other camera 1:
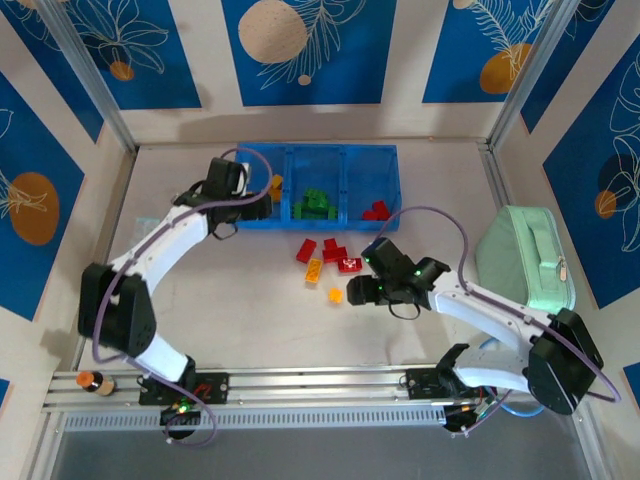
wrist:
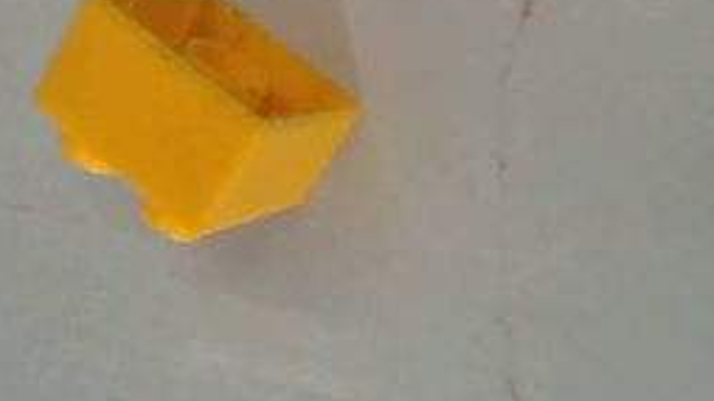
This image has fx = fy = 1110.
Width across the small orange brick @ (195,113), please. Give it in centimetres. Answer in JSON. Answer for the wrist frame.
{"estimate_cm": 4.2}
